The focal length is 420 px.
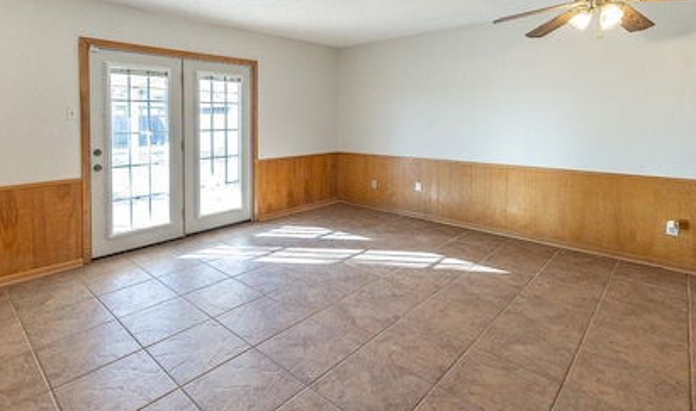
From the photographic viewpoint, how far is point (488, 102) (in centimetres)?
502

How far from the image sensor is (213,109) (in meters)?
4.76

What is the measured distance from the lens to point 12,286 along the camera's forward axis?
10.7 feet

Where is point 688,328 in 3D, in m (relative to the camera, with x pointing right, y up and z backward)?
(2.21, -0.80, -2.95)

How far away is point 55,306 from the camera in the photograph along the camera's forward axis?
293 centimetres

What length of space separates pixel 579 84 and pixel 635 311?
7.72 feet

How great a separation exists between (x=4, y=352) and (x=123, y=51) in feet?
9.11

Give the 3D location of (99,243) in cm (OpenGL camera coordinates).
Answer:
(-242, -36, -388)

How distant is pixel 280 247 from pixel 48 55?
9.02ft

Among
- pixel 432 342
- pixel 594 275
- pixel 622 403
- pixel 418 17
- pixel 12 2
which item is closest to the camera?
pixel 622 403

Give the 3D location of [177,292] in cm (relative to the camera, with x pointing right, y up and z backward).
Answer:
(-135, -68, -321)

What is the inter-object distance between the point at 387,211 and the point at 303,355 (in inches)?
153

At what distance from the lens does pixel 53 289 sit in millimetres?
3208

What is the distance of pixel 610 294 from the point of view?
136 inches

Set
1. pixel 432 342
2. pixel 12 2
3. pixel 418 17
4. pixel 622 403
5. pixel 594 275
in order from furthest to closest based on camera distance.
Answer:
pixel 418 17 > pixel 594 275 > pixel 12 2 > pixel 432 342 > pixel 622 403

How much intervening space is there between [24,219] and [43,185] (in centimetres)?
32

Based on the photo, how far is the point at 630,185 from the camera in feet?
13.9

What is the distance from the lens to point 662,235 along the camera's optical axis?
411 cm

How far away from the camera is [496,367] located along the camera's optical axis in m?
2.41

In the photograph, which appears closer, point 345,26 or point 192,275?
point 192,275

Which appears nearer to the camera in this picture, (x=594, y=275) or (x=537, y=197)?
(x=594, y=275)

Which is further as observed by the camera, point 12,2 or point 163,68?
point 163,68

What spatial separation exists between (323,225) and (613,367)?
348 cm
